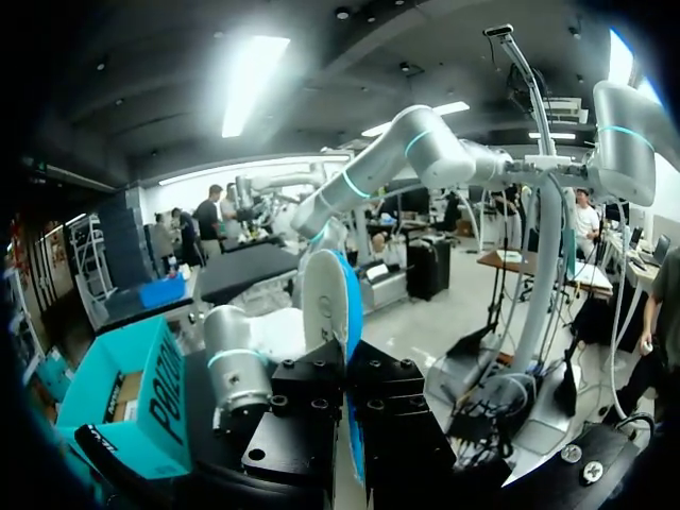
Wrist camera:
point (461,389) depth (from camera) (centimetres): 80.4
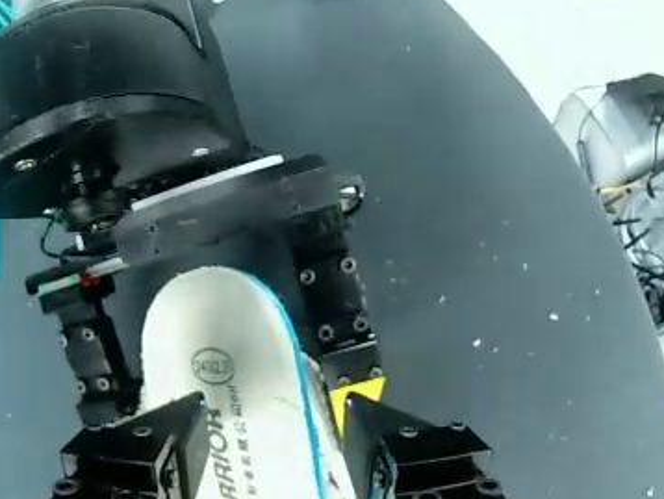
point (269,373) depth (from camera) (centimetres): 11.2
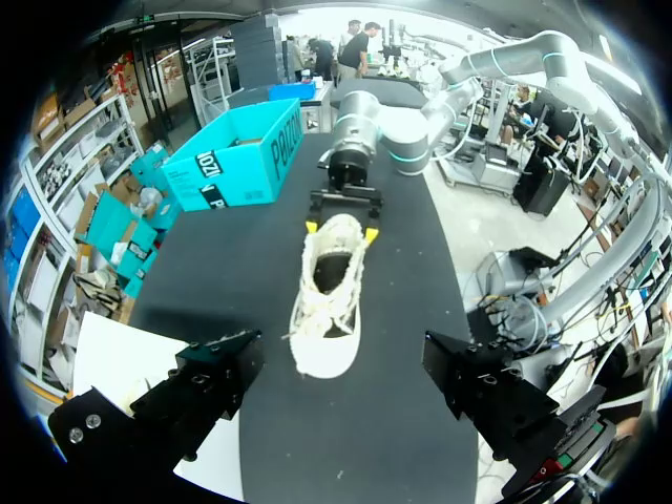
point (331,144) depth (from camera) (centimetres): 67.3
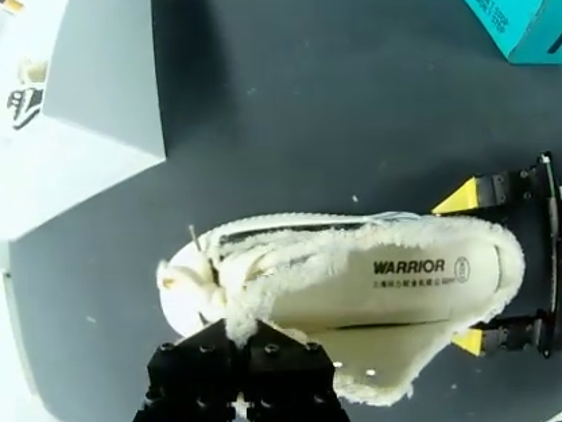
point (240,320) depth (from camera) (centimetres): 9.7
